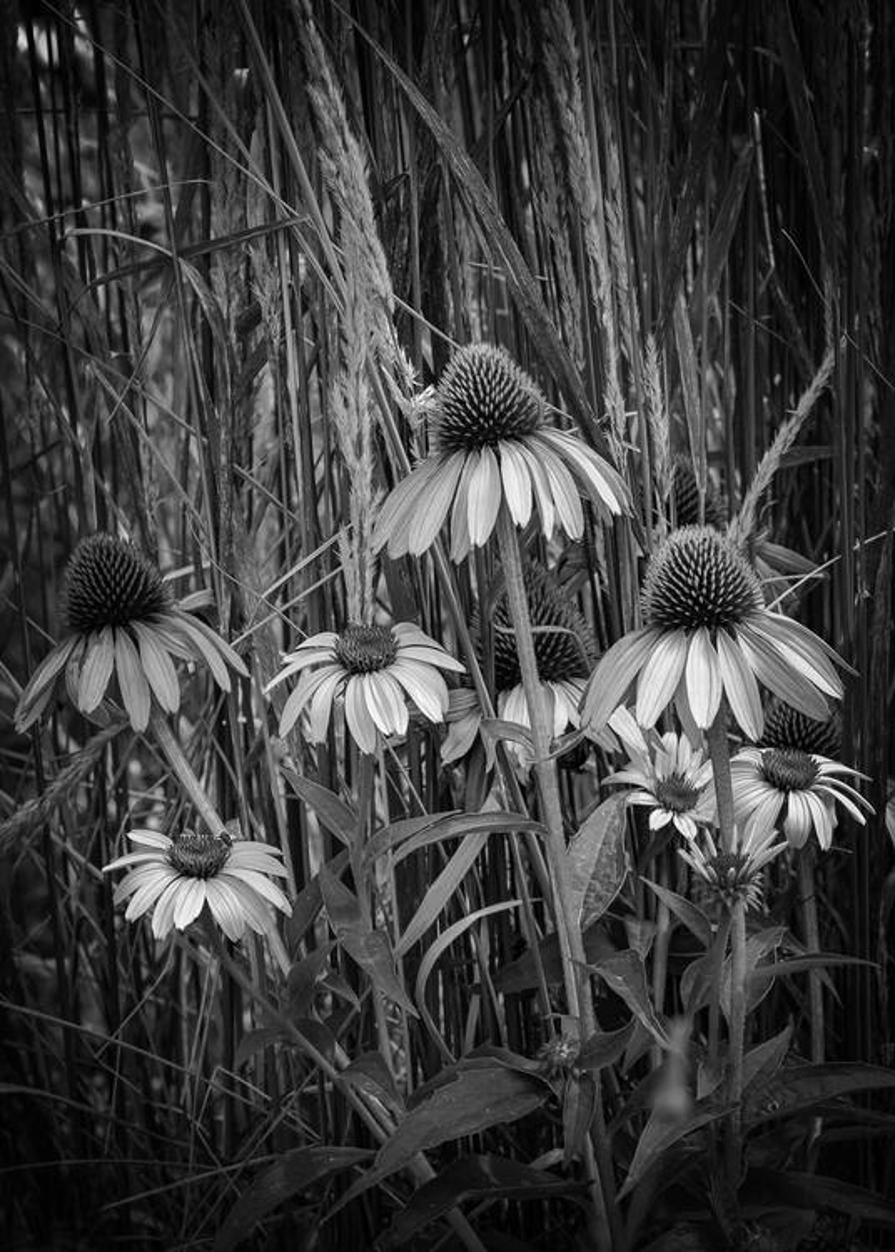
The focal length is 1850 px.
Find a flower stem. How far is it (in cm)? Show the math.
Location: (737, 1034)
Edges: (733, 1187), (737, 900)
Size in pixels = √((737 - 733)² + (1187 - 900)²) = 287 px
True size ≈ 8.2 cm
Distance = focal length · true size / size in pixels = 1850 · 8.2 / 287 = 52.9 cm
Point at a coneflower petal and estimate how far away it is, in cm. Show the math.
Location: (740, 686)
Edges: (722, 630), (757, 737)
Size in pixels = √((757 - 722)² + (737 - 630)²) = 113 px
True size ≈ 3.1 cm
Distance = focal length · true size / size in pixels = 1850 · 3.1 / 113 = 50.8 cm
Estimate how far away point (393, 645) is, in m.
0.580
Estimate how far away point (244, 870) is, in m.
0.574
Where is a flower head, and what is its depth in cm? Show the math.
Location: (710, 643)
Edges: (620, 640), (840, 663)
Size in pixels = √((840 - 620)² + (663 - 640)²) = 221 px
True size ≈ 6.3 cm
Distance = focal length · true size / size in pixels = 1850 · 6.3 / 221 = 52.7 cm
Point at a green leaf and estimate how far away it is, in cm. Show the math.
Location: (463, 1110)
Edges: (376, 1157), (536, 1079)
Size in pixels = √((536 - 376)² + (1157 - 1079)²) = 178 px
True size ≈ 5.1 cm
Distance = focal length · true size / size in pixels = 1850 · 5.1 / 178 = 53.0 cm
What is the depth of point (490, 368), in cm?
54.7
